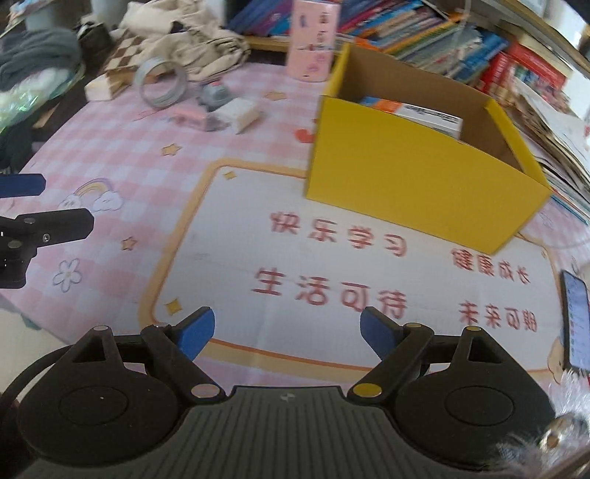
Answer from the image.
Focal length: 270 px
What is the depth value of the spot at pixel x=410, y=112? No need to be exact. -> 311 mm
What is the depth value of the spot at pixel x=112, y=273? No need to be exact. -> 221 mm
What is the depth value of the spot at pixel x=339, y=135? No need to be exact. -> 210 mm
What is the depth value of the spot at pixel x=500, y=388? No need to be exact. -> 43 mm
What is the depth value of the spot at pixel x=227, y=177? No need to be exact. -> 295 mm
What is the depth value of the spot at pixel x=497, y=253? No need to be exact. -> 268 mm
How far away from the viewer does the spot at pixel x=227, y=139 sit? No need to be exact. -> 333 mm
